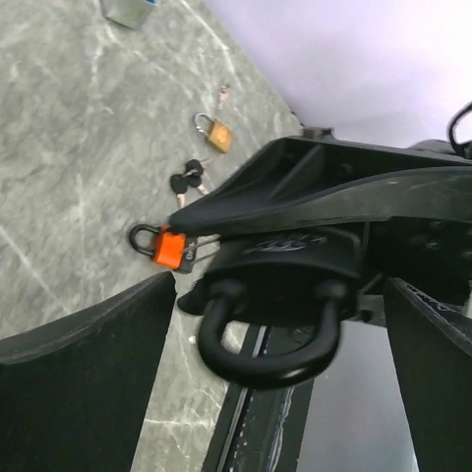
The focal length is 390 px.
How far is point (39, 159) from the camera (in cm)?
34.3
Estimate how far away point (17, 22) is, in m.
0.35
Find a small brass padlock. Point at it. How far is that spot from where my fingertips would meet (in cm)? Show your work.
Where the fingertips would meet: at (278, 284), depth: about 14.9 cm
Small brass padlock: at (219, 137), depth: about 51.0 cm
Ahead = object depth - fingertip depth = 51.0 - 14.9 = 36.1 cm
Right of the fingertips: about -9.2 cm
Down from the fingertips: about -15.2 cm
Straight-line distance = sqrt(ahead^2 + right^2 + down^2) = sqrt(36.1^2 + (-9.2)^2 + (-15.2)^2) = 40.2 cm
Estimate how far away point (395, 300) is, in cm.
13.1
